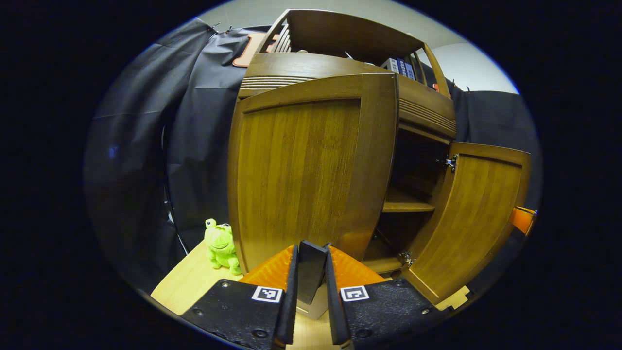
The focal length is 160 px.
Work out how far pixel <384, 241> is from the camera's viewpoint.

55.3 centimetres

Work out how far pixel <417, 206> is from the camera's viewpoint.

33.3 centimetres

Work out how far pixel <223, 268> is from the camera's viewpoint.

40.1 centimetres

